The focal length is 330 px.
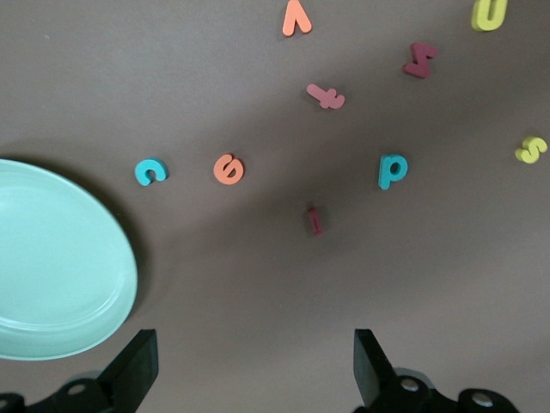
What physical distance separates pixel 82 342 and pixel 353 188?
0.303 metres

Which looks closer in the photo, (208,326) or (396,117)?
(396,117)

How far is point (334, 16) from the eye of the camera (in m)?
0.263

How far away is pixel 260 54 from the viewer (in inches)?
10.54

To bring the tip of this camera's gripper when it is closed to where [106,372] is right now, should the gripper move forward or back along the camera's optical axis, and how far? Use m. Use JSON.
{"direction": "back", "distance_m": 0.049}

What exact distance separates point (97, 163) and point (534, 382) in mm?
590

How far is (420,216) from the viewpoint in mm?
336

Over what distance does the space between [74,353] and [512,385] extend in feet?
1.752

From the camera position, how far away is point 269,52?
0.879ft

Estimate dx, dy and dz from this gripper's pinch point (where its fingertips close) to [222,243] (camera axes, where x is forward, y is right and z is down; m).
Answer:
(0.158, -0.043, -0.031)

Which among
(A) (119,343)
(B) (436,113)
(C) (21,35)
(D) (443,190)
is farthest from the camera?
(A) (119,343)

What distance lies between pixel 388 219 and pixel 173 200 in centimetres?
20.9

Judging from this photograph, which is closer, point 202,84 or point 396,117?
point 202,84

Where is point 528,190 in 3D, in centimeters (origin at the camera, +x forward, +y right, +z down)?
(33.9, 25.7, -2.0)

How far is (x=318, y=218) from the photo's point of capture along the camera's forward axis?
322 mm

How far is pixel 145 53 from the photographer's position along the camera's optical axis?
0.259 metres

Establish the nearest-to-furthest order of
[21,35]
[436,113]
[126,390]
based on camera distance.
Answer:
[126,390]
[21,35]
[436,113]

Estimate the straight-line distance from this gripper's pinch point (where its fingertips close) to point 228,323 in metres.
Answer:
0.206

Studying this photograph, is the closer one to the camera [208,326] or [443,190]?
[443,190]

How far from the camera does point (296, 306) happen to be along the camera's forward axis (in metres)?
0.359

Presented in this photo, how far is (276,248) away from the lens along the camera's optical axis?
331 millimetres

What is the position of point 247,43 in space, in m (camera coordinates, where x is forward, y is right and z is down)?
(0.264, -0.024, -0.133)

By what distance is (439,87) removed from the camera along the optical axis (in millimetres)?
292

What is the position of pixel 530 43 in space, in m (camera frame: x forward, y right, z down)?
(0.287, 0.219, -0.145)

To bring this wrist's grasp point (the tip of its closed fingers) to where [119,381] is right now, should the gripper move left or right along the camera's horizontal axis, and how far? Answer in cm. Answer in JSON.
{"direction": "left", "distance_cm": 4.5}

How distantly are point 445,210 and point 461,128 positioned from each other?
8.1 centimetres

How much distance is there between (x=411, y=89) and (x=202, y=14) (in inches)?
7.25
